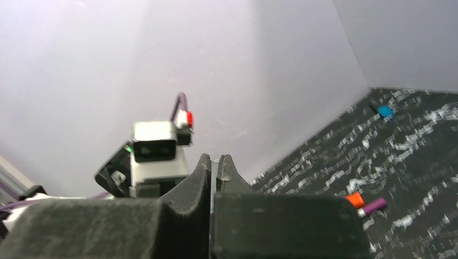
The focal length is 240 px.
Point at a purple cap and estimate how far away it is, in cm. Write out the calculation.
Location: (379, 203)
Endpoints: (364, 211), (385, 200)
Apparent span = sqrt((385 - 364)^2 + (211 - 200)^2) = 24 px
Actual span ≈ 4.3 cm
Depth = focal length * actual span / apparent span = 240 * 4.3 / 24 = 43.0 cm
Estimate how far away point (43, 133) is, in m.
0.600
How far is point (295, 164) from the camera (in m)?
0.684
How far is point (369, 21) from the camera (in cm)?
65.4
